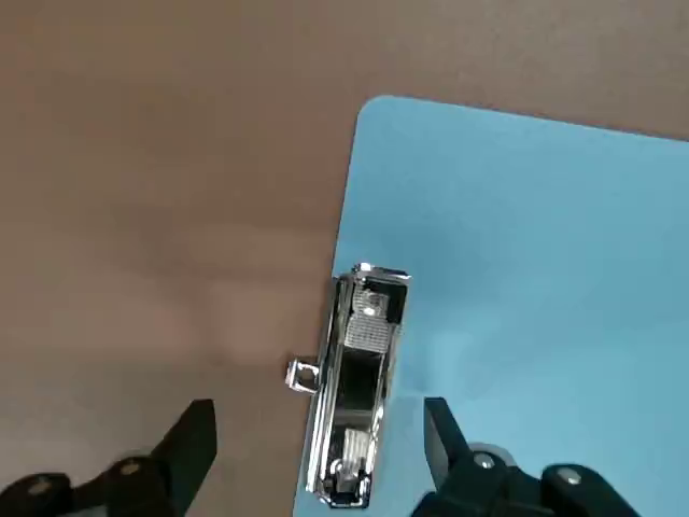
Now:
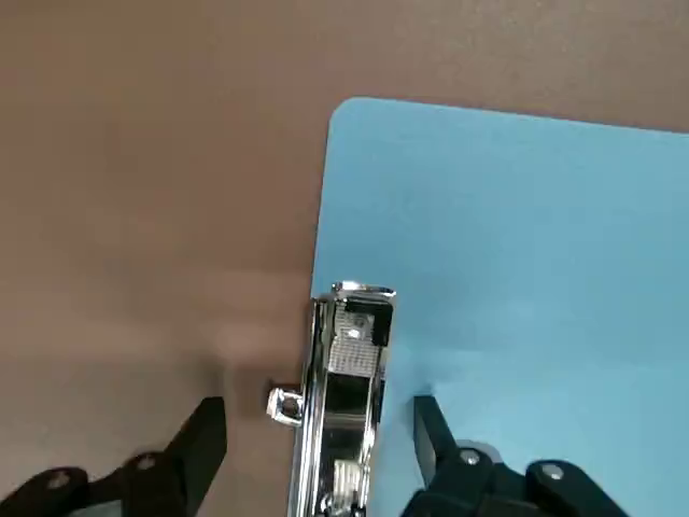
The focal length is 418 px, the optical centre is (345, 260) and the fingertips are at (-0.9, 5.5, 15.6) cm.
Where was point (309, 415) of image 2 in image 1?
[325, 385]
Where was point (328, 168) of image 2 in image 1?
[355, 159]
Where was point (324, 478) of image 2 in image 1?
[335, 444]
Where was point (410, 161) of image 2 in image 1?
[430, 155]
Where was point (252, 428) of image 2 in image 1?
[270, 395]
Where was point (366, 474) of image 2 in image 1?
[374, 442]
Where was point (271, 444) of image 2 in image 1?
[288, 410]
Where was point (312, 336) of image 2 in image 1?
[332, 311]
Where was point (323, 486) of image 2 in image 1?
[334, 451]
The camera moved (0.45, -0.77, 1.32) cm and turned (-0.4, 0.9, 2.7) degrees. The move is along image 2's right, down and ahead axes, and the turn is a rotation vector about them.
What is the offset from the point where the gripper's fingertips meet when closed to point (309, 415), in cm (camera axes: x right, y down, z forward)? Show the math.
Same point in image 1: (325, 385)
Lens distortion: small
With the camera's turn undone = (325, 385) rotated by (0.4, -0.9, -2.7) degrees = (324, 383)
Shift in y = 383 − 415 = -32 px
Pixels from centre = 383 − 260 = 123 px
Depth = (focal length × move down − pixels from centre × move ahead) / shift = (418 × (-0.77) − 123 × 1.32) / (-32) = (-321.86 − 162.36) / (-32) = -484.22 / (-32) = 15.1 cm
Right of the camera = (x − centre x) × depth / focal length = (309 − 345) × 15.1 / 418 = -1.3 cm
Down from the camera = (y − centre y) × depth / focal length = (415 − 260) × 15.1 / 418 = 5.6 cm
From the fingertips = (right, down, depth) − fingertips = (-1.3, 5.6, 15.1) − (-0.9, 5.5, 15.6) = (-0.4, 0.1, -0.5) cm
If I closed now, would that point be between the fingertips? yes
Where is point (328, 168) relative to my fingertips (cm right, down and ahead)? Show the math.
Same point in image 1: (355, 159)
Lens distortion: small, but the point shifts too little to triangulate reliably
Depth ≈ 13.9 cm
Right of the camera = (x − centre x) × depth / focal length = (328 − 345) × 13.9 / 418 = -0.6 cm
Down from the camera = (y − centre y) × depth / focal length = (168 − 260) × 13.9 / 418 = -3.1 cm
From the fingertips = (right, down, depth) − fingertips = (-0.6, -3.1, 13.9) − (-0.9, 5.5, 15.6) = (0.3, -8.6, -1.7) cm
If I closed now, would that point be between the fingertips? no
